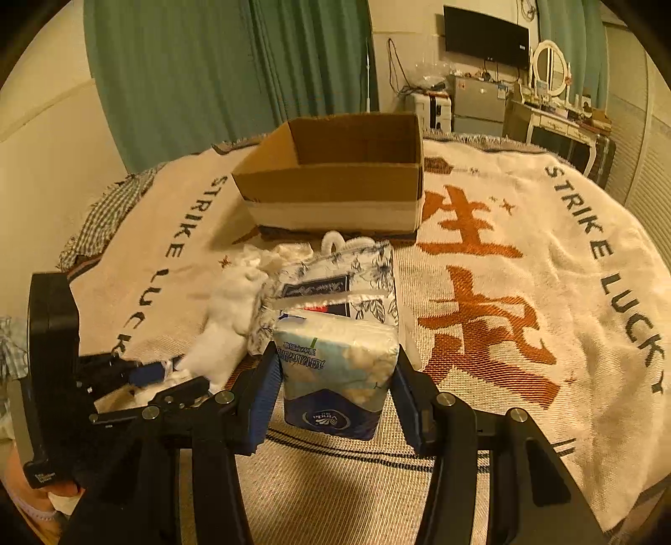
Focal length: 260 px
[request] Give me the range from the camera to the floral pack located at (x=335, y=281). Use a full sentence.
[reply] The floral pack located at (x=335, y=281) appears at a camera distance of 7.1 inches.
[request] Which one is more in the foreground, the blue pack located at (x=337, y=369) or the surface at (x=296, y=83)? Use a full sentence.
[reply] Comparing the blue pack located at (x=337, y=369) and the surface at (x=296, y=83), the smaller distance from the camera belongs to the blue pack located at (x=337, y=369).
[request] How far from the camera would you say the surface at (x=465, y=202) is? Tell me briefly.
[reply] The surface at (x=465, y=202) sits 13.7 inches from the camera.
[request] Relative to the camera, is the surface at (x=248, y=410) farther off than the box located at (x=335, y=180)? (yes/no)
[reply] no
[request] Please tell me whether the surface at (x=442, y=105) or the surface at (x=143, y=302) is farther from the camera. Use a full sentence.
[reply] Of the surface at (x=442, y=105) and the surface at (x=143, y=302), the camera is farther from the surface at (x=442, y=105).
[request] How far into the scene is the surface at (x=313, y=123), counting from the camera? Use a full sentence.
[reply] The distance between the lens and the surface at (x=313, y=123) is 14.3 inches.
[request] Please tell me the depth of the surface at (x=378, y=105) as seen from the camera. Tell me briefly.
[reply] The surface at (x=378, y=105) is at a depth of 67.5 inches.
